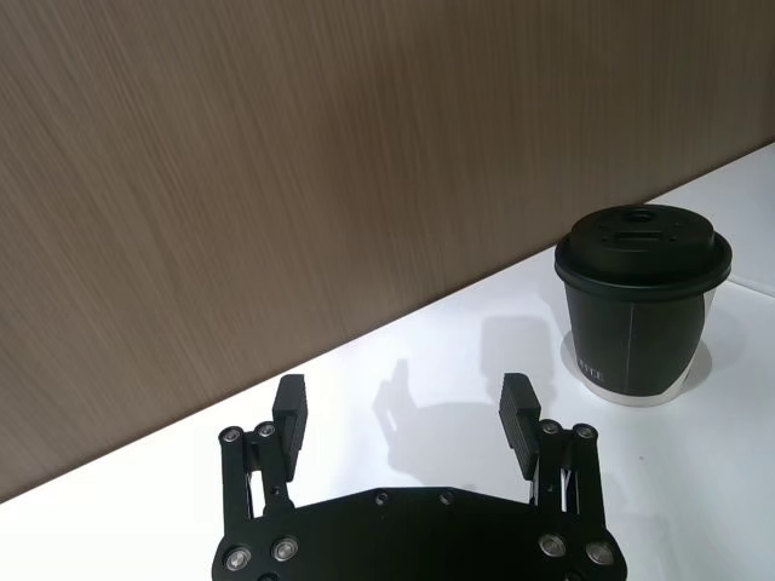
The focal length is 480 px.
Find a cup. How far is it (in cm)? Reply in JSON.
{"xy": [642, 310], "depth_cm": 24.4}
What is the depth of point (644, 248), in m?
0.241
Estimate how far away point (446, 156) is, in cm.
39.5
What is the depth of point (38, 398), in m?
0.328
